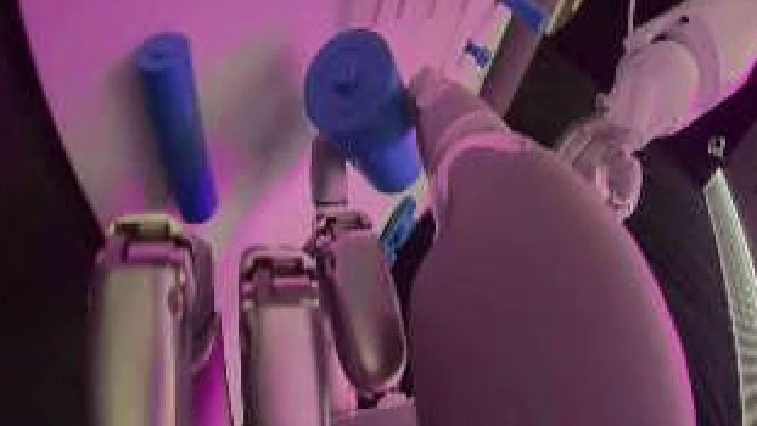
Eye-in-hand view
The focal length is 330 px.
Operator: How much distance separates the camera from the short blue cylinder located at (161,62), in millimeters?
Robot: approximately 62 mm
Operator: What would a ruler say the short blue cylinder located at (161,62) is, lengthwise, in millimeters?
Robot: approximately 48 mm
